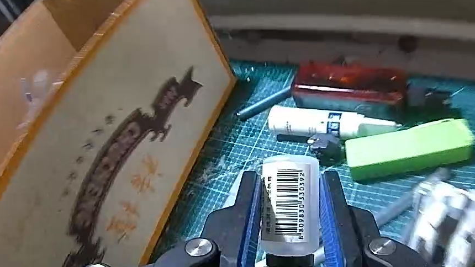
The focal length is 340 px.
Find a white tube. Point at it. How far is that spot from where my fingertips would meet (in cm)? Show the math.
Where the fingertips would meet: pixel (290, 191), depth ≈ 12.9 cm
White tube: pixel (324, 123), depth ≈ 28.3 cm
Forward = object depth − fingertip depth = 28.3 − 12.9 = 15.4 cm
Right of the fingertips ≈ 3.0 cm
Down from the fingertips ≈ -1.5 cm
Straight-line distance = √(forward² + right² + down²) = √(15.4² + 3.0² + (-1.5)²) = 15.8 cm
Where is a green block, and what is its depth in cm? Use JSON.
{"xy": [410, 150], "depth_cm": 24.1}
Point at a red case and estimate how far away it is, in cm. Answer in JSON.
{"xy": [349, 84], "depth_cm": 29.3}
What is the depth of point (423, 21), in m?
0.33
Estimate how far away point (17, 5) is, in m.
0.38
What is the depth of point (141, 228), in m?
0.26
